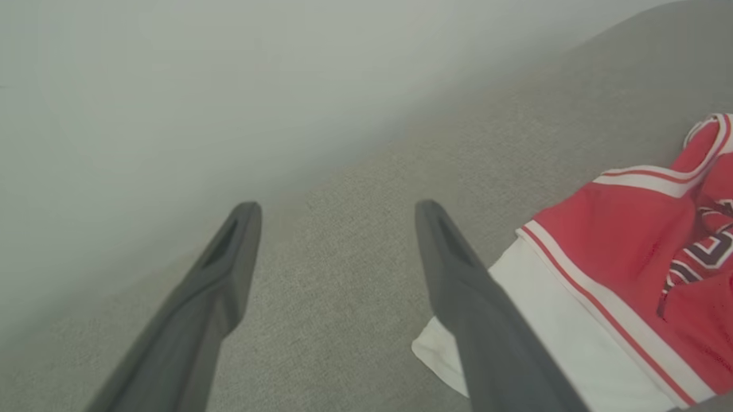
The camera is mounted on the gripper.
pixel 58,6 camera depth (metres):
0.32
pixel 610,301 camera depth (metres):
0.26
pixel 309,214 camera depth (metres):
0.38
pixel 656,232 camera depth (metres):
0.27
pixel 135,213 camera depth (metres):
0.49
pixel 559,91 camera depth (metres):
0.44
